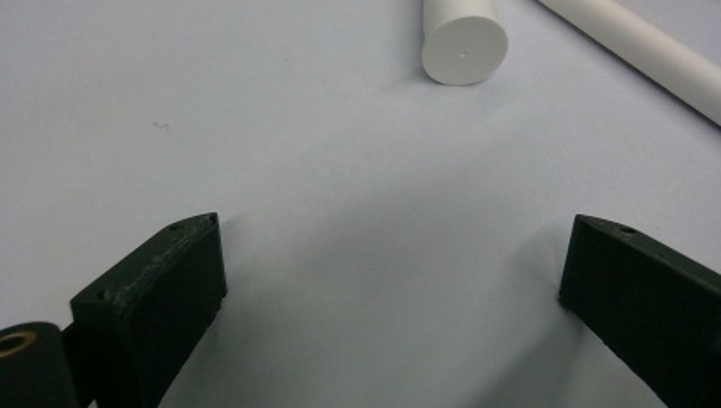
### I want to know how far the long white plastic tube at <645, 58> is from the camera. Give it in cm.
12.5 centimeters

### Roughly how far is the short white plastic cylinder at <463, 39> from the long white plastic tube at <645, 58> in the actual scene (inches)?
2.6 inches

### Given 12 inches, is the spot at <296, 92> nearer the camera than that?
yep

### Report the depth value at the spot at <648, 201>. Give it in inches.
4.2 inches

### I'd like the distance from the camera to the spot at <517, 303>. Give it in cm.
9.5 centimeters

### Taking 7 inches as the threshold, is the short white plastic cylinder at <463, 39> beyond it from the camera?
nope

